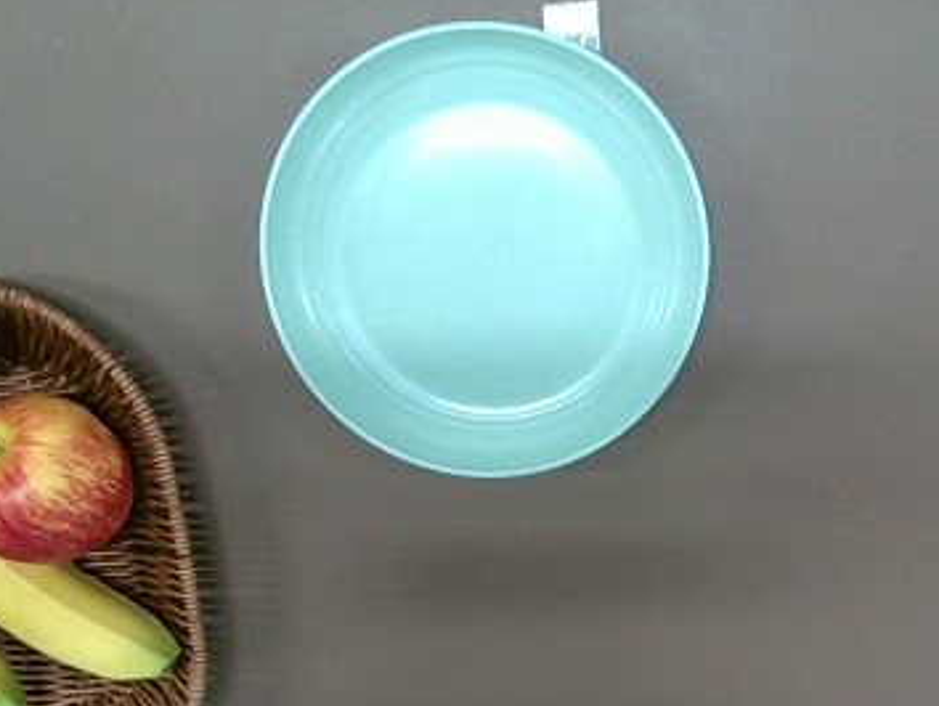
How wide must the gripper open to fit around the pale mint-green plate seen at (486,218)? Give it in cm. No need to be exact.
20 cm
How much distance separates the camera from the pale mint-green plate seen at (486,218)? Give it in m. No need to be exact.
0.47 m
